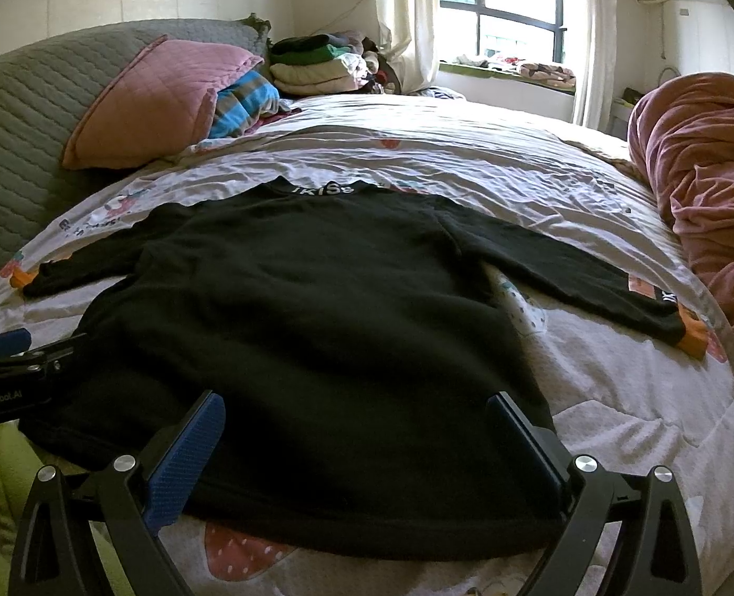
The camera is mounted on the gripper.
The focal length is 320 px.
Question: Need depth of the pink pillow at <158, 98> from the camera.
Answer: 58.6 centimeters

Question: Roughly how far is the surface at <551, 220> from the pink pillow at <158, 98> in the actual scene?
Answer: 92.1 centimeters

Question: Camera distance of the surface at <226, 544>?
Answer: 12.7 centimeters

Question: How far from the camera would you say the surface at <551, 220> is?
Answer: 40.6 centimeters

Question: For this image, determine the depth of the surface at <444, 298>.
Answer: 27.9 centimeters

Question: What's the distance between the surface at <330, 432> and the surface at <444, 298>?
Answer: 15.8 centimeters

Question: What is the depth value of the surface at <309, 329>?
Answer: 23.9 centimeters

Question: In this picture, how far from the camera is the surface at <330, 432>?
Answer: 17.4 centimeters

